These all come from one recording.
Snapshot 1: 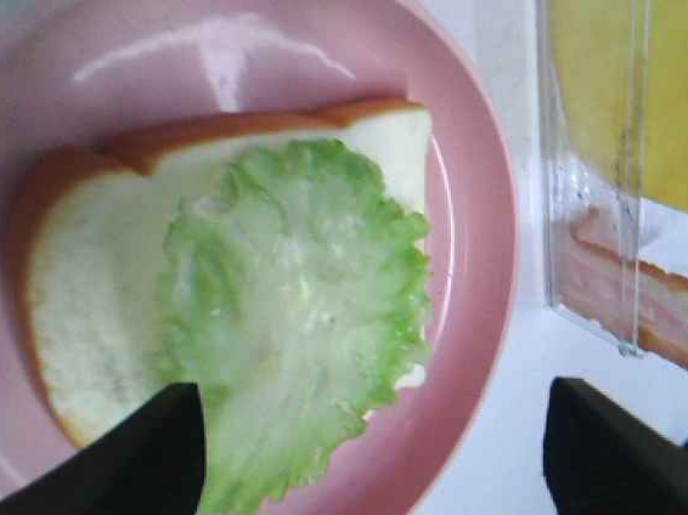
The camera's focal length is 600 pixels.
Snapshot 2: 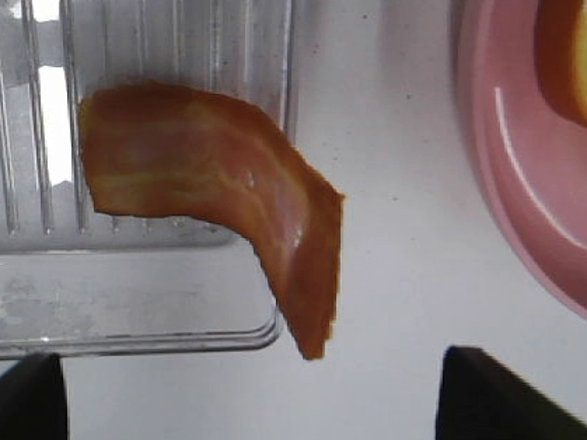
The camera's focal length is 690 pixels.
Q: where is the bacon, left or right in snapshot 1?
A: Right
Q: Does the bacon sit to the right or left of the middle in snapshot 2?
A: Left
